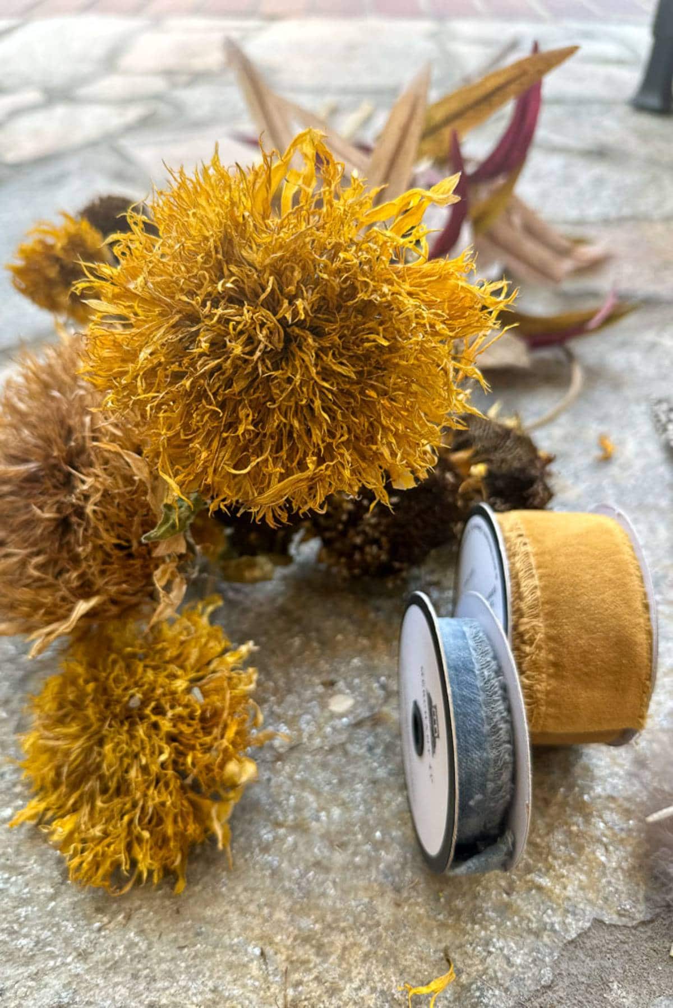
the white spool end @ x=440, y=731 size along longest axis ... 6.9 cm.
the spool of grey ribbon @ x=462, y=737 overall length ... 6.9 cm.
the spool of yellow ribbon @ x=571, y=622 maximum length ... 6.3 cm.
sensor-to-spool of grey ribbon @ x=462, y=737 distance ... 24.1 cm.
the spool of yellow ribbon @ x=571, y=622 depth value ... 26.0 cm.
